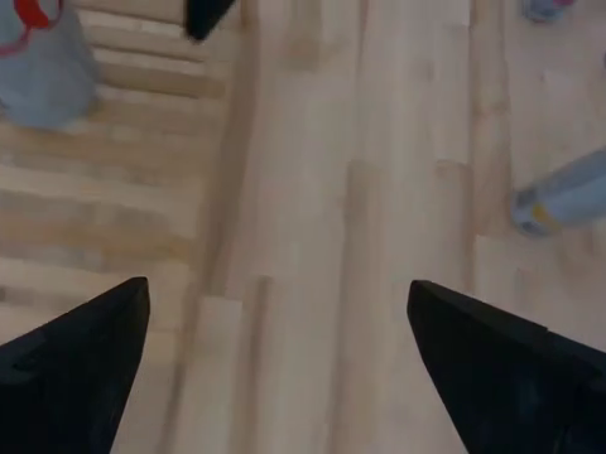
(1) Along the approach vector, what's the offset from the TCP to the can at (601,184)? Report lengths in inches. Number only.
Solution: 9.1
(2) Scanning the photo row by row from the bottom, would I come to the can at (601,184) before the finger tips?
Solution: no
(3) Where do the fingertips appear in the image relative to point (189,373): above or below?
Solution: above
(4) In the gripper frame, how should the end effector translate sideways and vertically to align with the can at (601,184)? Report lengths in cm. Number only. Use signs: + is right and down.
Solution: [27.7, 2.3]
